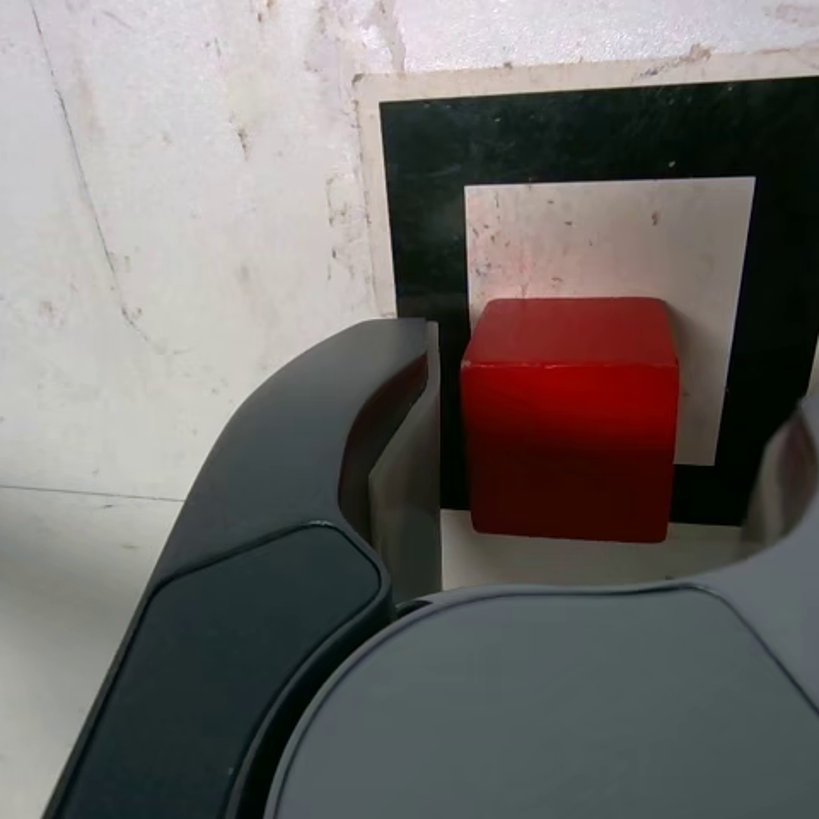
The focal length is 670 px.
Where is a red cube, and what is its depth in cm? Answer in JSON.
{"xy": [569, 379], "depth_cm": 12.1}
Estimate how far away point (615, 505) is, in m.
0.13
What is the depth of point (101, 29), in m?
0.15
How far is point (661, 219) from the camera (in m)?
0.14
